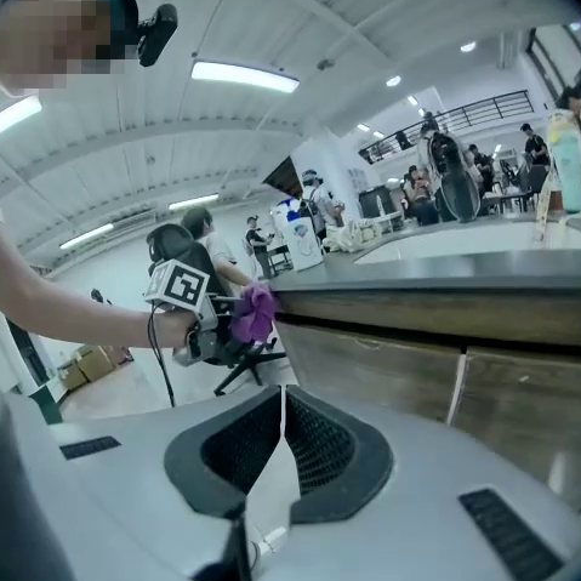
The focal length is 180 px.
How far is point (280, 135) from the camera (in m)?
2.583
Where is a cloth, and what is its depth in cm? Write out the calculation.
Pixel: (254, 311)
Edges: (248, 342), (260, 282)
Span in pixels = √((260 - 248)² + (342 - 282)²) = 61 px
Real span ≈ 13.1 cm
Depth = focal length × real span / span in pixels = 180 × 13.1 / 61 = 38.7 cm
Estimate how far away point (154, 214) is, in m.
3.461
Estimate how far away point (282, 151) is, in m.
3.131
